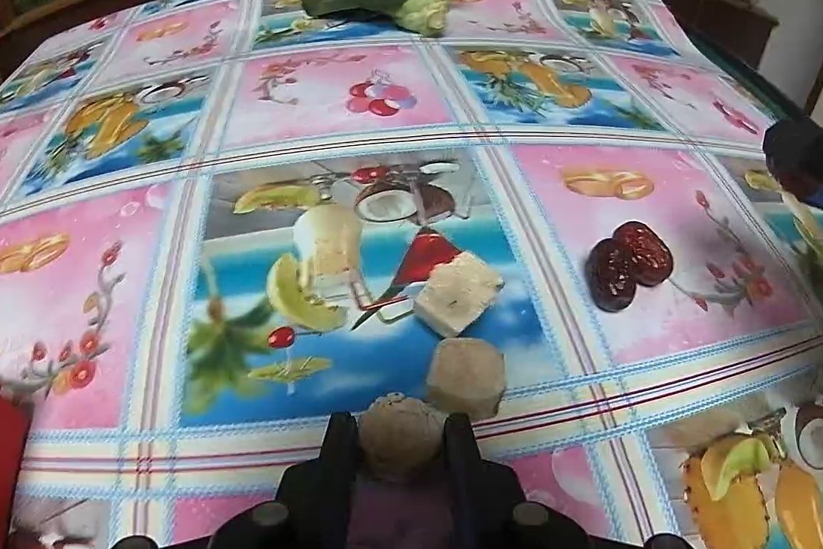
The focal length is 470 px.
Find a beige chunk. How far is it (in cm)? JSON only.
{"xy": [465, 379], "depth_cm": 12.6}
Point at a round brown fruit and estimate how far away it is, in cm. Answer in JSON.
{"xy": [653, 256], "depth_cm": 15.5}
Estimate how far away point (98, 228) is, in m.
0.181
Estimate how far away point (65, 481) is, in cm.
11.2
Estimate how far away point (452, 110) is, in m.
0.238
